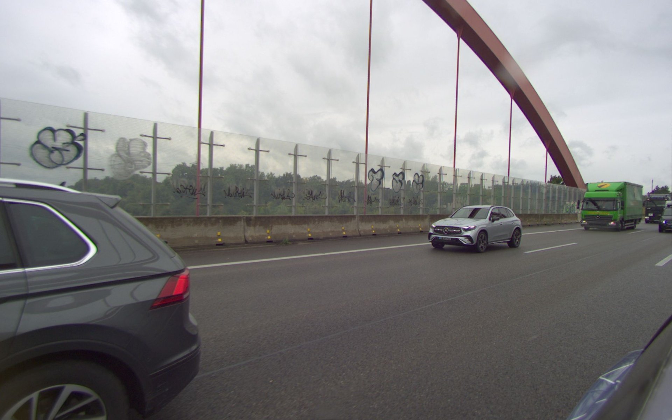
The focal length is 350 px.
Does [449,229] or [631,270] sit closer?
[631,270]

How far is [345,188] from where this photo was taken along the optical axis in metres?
18.0

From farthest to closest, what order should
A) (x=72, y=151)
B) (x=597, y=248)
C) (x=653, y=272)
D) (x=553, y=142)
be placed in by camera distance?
(x=553, y=142), (x=597, y=248), (x=72, y=151), (x=653, y=272)

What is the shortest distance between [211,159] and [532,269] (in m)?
11.3

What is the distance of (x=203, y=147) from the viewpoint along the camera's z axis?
1303 centimetres

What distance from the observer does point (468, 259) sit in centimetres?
1016

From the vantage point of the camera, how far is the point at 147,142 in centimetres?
1186

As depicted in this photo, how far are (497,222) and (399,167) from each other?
876 cm

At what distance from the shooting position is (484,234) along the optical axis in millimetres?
12014

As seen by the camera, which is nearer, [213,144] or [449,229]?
[449,229]

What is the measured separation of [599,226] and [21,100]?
3466 cm

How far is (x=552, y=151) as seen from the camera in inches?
1655

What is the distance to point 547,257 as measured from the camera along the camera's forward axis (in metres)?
10.6

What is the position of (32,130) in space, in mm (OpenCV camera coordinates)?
(-8543, -2065, 9910)

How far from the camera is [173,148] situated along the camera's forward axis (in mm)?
12361

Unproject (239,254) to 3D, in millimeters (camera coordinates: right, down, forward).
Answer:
(-2812, 1423, 10599)

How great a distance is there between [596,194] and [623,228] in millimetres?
2987

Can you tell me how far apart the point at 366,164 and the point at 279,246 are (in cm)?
775

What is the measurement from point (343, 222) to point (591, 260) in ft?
30.8

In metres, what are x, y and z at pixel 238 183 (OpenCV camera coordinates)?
(-3.74, -0.89, 14.00)

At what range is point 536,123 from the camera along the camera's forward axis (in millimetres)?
38203

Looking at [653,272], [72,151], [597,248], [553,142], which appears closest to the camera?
[653,272]

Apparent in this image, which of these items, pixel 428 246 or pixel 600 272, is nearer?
pixel 600 272
